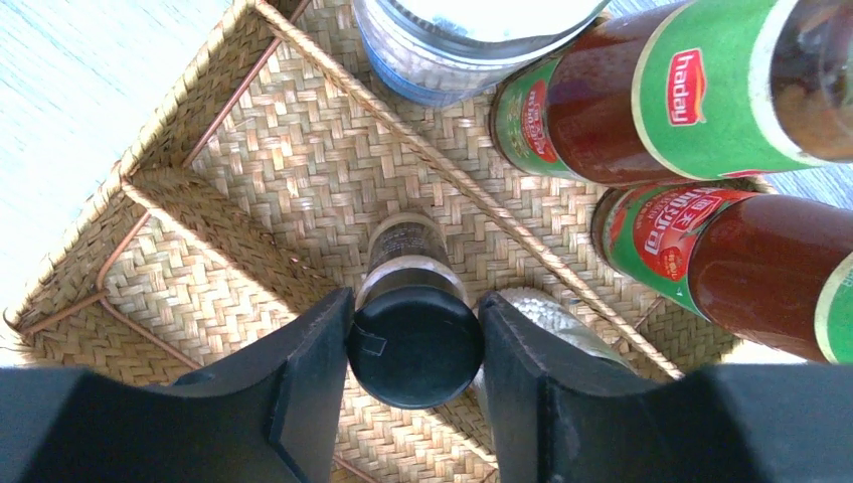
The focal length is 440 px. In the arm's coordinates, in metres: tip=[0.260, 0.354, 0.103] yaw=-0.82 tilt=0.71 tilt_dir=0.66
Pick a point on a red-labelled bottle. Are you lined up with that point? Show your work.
Red-labelled bottle: pixel (741, 252)
Where the gripper would land if lowered vertically: (412, 299)
Error right in the image ≈ 0.108 m
Error up in the image ≈ 0.017 m
Image right, in the arm's axes = (cos(yaw), sin(yaw)) = (cos(-0.82), sin(-0.82)) = (0.682, -0.731)
Image up, in the arm's axes = (-sin(yaw), cos(yaw)) = (0.731, 0.682)
Move = error right · image right + error up · image up = 0.108 · (0.682, -0.731) + 0.017 · (0.731, 0.682) = (0.086, -0.067) m
Goal = tip + move = (0.260, 0.354) + (0.086, -0.067) = (0.346, 0.287) m
Length of the move = √(0.086² + (-0.067)²) = 0.109 m
Lined up (within 0.02 m)? 0.109 ≥ 0.02, so no
